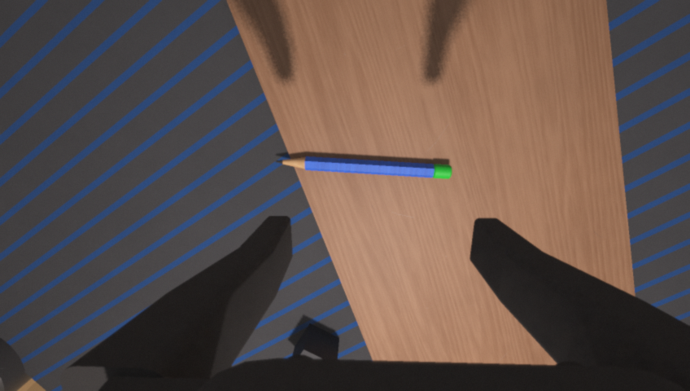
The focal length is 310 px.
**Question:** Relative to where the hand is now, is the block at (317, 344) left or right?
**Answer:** left

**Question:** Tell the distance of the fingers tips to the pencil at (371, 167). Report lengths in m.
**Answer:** ~0.10 m

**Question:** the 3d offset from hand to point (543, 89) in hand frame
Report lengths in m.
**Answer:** right: 0.11 m, then up: 0.06 m, then forward: 0.11 m

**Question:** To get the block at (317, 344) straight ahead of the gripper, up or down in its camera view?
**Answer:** down

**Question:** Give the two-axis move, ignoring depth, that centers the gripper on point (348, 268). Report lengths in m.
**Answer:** left: 0.01 m, then down: 0.08 m

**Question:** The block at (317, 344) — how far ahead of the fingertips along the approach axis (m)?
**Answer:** ~0.10 m

